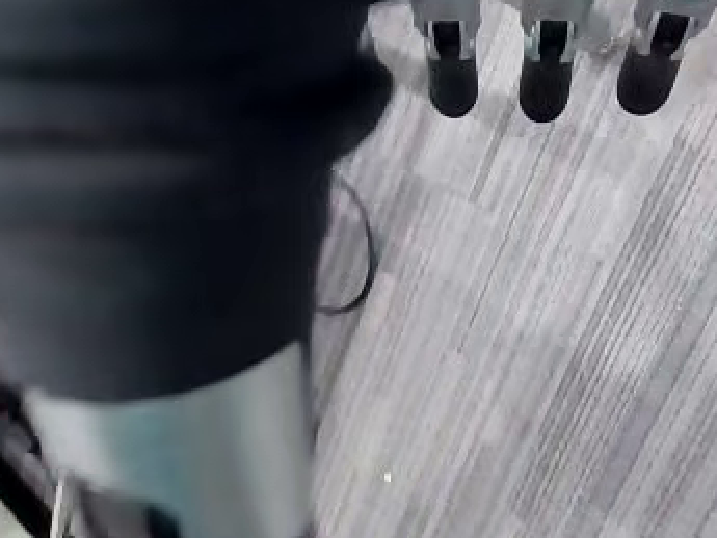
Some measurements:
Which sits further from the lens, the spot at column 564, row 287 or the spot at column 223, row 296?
The spot at column 564, row 287.
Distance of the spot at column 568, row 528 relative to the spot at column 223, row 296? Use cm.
67.3 centimeters.
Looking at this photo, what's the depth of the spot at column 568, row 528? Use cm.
65.6 centimeters.
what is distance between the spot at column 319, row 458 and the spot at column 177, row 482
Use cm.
79.3 centimeters.
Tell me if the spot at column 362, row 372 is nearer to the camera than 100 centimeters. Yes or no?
Yes.
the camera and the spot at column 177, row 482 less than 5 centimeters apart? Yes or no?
No.
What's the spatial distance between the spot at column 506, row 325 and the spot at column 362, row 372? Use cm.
21.2 centimeters.
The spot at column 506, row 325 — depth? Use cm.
67.4 centimeters.
